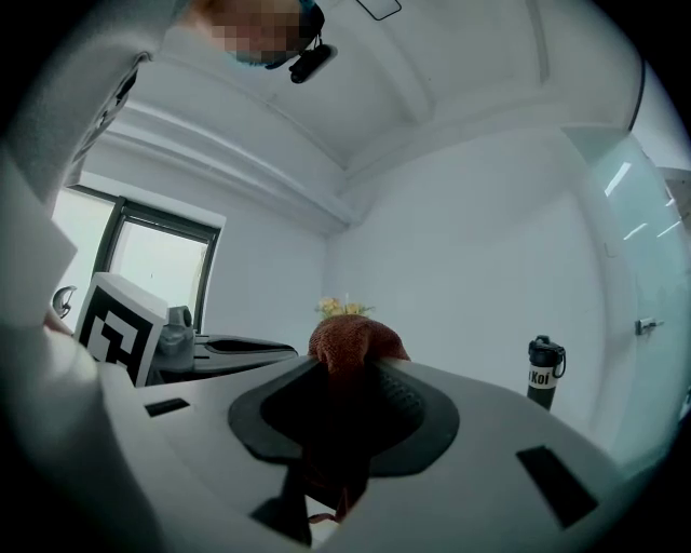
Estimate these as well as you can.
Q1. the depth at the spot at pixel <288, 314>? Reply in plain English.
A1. The range from the camera to the spot at pixel <288, 314> is 142.4 cm.

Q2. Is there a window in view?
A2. Yes, there's a dark-framed window on the left.

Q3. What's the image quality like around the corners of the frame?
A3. dark, fisheye vignetting

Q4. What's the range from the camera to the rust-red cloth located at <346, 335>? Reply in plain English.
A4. From where the picture was taken, the rust-red cloth located at <346, 335> is about 10.1 cm away.

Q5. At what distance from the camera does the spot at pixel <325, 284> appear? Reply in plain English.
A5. Seen from the camera, the spot at pixel <325, 284> lies at a depth of 169.3 cm.

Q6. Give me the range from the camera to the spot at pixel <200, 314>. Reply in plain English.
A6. Along the camera's viewing axis, the spot at pixel <200, 314> is 109.5 cm out.

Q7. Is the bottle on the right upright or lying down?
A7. upright

